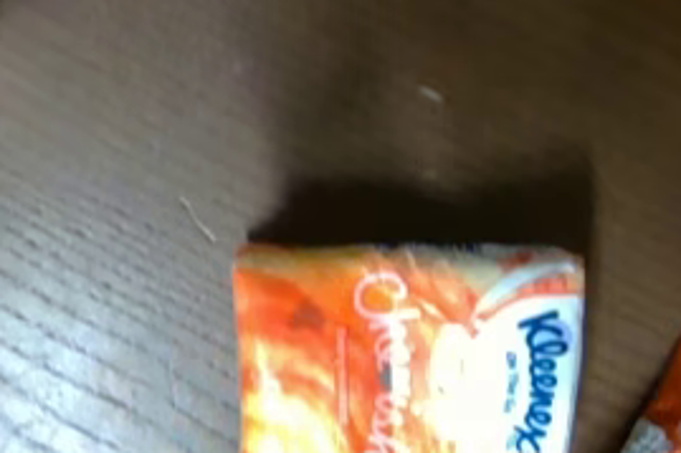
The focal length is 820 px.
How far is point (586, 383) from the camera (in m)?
0.195
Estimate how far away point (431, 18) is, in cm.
18.3
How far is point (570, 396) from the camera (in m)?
0.164
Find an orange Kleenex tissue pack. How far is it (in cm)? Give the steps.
Pixel: (413, 340)
Edges: (241, 374), (578, 374)
Apparent span = 578 - 241 = 337 px
Real span ~ 6.7 cm
Depth = focal length * real span / apparent span = 820 * 6.7 / 337 = 16.3 cm
